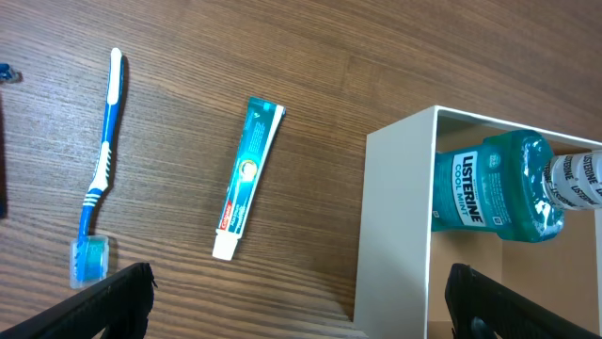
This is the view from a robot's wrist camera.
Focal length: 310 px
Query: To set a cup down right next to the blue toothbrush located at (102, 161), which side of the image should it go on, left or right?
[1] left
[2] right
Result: 1
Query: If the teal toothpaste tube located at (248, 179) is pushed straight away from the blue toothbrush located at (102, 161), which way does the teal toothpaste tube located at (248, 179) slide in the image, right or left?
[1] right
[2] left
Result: 1
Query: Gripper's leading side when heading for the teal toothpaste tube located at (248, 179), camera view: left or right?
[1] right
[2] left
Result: 2
